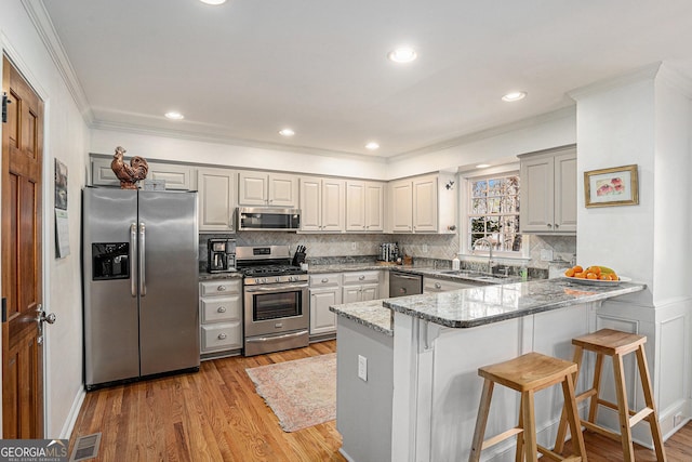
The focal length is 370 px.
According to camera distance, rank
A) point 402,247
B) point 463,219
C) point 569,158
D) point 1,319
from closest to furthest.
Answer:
point 1,319 < point 569,158 < point 463,219 < point 402,247

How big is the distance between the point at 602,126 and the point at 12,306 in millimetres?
3608

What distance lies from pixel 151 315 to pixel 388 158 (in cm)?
373

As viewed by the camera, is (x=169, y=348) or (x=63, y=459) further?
(x=169, y=348)

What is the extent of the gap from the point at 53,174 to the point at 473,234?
428 cm

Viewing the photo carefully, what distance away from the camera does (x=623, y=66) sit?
241cm

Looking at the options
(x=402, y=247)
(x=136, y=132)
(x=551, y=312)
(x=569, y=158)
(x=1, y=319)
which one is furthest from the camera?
(x=402, y=247)

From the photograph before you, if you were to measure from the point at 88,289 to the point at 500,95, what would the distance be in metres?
3.86

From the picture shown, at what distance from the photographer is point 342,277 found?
4.80 metres

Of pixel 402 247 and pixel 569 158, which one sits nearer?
pixel 569 158

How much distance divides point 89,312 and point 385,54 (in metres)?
3.23

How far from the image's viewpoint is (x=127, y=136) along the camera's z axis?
3846 millimetres

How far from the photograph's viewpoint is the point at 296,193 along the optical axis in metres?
4.85

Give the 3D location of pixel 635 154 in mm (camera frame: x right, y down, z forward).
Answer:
(1954, -519, 2494)

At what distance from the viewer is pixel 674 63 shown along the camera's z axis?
2363mm

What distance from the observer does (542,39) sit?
210 centimetres

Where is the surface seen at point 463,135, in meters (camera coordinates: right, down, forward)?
(1.35, -1.09, 4.24)

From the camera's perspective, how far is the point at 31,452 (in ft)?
4.83

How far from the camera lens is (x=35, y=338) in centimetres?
185

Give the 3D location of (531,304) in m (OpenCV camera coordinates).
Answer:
(0.91, 0.36, 1.81)

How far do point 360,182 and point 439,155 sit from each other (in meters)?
1.21

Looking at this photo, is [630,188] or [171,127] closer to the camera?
[630,188]

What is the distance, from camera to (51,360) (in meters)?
2.13
